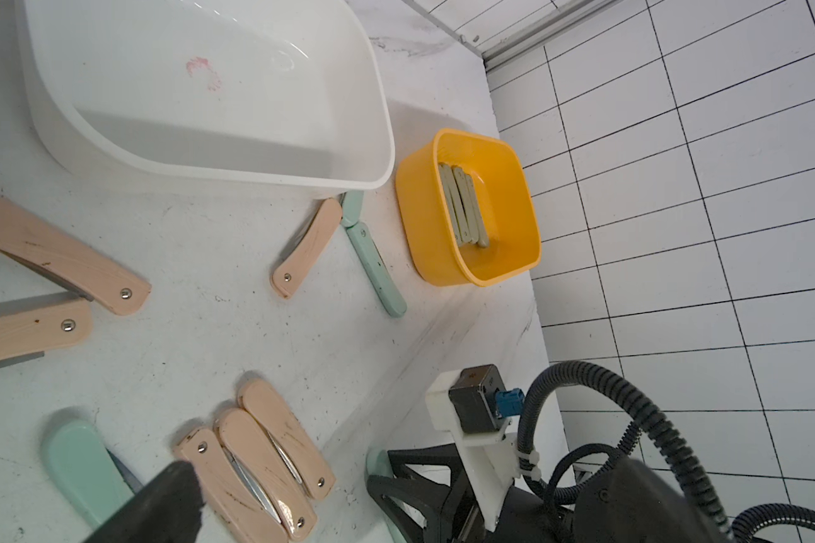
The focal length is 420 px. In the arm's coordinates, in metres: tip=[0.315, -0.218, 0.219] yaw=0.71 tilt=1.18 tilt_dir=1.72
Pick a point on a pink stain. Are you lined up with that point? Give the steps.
Pink stain: at (205, 66)
Where the gripper would land if lowered straight down: (81, 464)
Gap right in the image ≈ 0.013 m
Gap up in the image ≈ 0.246 m
Image right, in the arm's axes = (cos(yaw), sin(yaw)) = (cos(0.71), sin(0.71)) = (0.758, 0.652)
Image up, in the arm's axes = (-sin(yaw), cos(yaw)) = (-0.652, 0.758)
Move = gap right × image right + gap up × image up = 0.013 × (0.758, 0.652) + 0.246 × (-0.652, 0.758) = (-0.151, 0.195) m
New position = tip + move = (0.315, -0.218) + (-0.151, 0.195) = (0.164, -0.023) m
Length of the move = √((-0.151)² + 0.195²) = 0.247 m
Lined up (within 0.02 m)? 0.247 ≥ 0.02, so no
